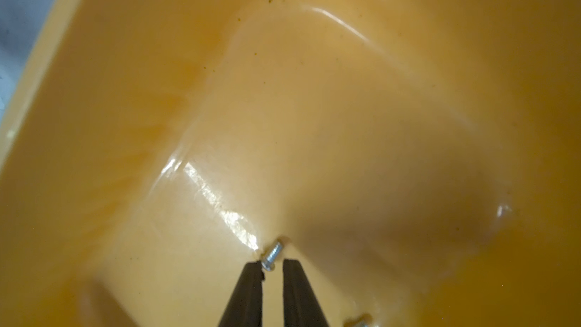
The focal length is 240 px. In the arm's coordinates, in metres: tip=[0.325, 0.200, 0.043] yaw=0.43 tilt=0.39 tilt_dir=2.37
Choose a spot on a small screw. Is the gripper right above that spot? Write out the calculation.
Small screw: pixel (272, 253)
Going straight down, the gripper lands at: (279, 238)
Gap right in the image ≈ -0.003 m
Gap up in the image ≈ -0.007 m
Image right, in the arm's axes = (cos(yaw), sin(yaw)) = (cos(0.43), sin(0.43)) = (0.909, 0.417)
Image up, in the arm's axes = (-sin(yaw), cos(yaw)) = (-0.417, 0.909)
Move = gap right × image right + gap up × image up = -0.003 × (0.909, 0.417) + (-0.007) × (-0.417, 0.909) = (0.000, -0.008) m
Goal = tip + move = (0.325, 0.200) + (0.000, -0.008) = (0.325, 0.192) m
Distance to move = √(0.000² + (-0.008)²) = 0.008 m
Lined up (within 0.02 m)? 0.008 < 0.02, so yes
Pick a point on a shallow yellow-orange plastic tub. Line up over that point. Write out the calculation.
Shallow yellow-orange plastic tub: pixel (355, 93)
Going straight down, the gripper lands at: (279, 238)
Gap right in the image ≈ 0.035 m
Gap up in the image ≈ 0.069 m
Image right, in the arm's axes = (cos(yaw), sin(yaw)) = (cos(0.43), sin(0.43)) = (0.909, 0.417)
Image up, in the arm's axes = (-sin(yaw), cos(yaw)) = (-0.417, 0.909)
Move = gap right × image right + gap up × image up = 0.035 × (0.909, 0.417) + 0.069 × (-0.417, 0.909) = (0.003, 0.077) m
Goal = tip + move = (0.325, 0.200) + (0.003, 0.077) = (0.328, 0.277) m
Distance to move = √(0.003² + 0.077²) = 0.077 m
Lined up before the move (within 0.02 m)? 0.077 ≥ 0.02, so no
